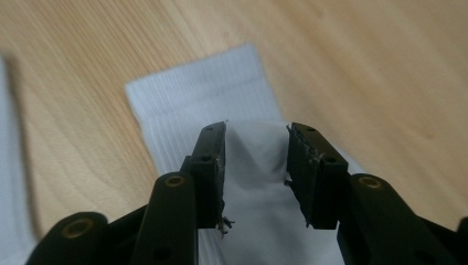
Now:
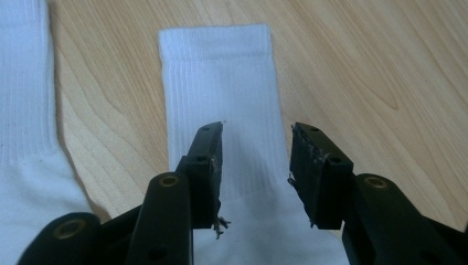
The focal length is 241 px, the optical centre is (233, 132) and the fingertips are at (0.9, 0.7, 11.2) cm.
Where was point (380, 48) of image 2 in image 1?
[403, 67]
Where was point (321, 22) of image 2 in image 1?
[334, 45]
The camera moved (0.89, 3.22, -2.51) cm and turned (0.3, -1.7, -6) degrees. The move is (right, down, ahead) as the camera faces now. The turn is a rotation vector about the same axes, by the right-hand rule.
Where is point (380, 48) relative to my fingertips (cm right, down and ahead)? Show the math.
In image 1: (403, 67)
Lens distortion: small
Without the rotation = (403, 67) rotated by (-0.3, 1.7, 6) degrees = (420, 86)
Shift in x = 420 - 380 = 40 px
Pixels from centre = 420 - 233 = 187 px
Depth = (focal length · move right - pixels from centre · move ahead) / shift = (241 · 0.89 - 187 · (-2.51)) / 40 = (214.49 - (-469.37)) / 40 = 683.86 / 40 = 17.1 cm
Right of the camera = (x - centre x) · depth / focal length = (380 - 233) · 17.1 / 241 = 10.4 cm
Down from the camera = (y - centre y) · depth / focal length = (48 - 132) · 17.1 / 241 = -6.0 cm
Offset = (right, down, depth) - fingertips = (10.4, -6.0, 17.1) - (0.9, 0.7, 11.2) = (9.5, -6.7, 5.9) cm
Would the fingertips close on that exact spot? no
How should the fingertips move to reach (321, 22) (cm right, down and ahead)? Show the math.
In image 1: (334, 45)
Lens distortion: small
Without the rotation = (334, 45) rotated by (-0.3, 1.7, 6) degrees = (351, 57)
Shift in y = 57 - 22 = 35 px
Pixels from centre = 57 - 132 = -75 px
Depth = (focal length · move down - pixels from centre · move ahead) / shift = (241 · 3.22 - (-75) · (-2.51)) / 35 = (776.02 - 188.25) / 35 = 587.77 / 35 = 16.8 cm
Right of the camera = (x - centre x) · depth / focal length = (321 - 233) · 16.8 / 241 = 6.1 cm
Down from the camera = (y - centre y) · depth / focal length = (22 - 132) · 16.8 / 241 = -7.7 cm
Offset = (right, down, depth) - fingertips = (6.1, -7.7, 16.8) - (0.9, 0.7, 11.2) = (5.2, -8.4, 5.6) cm
Would the fingertips close on that exact spot? no
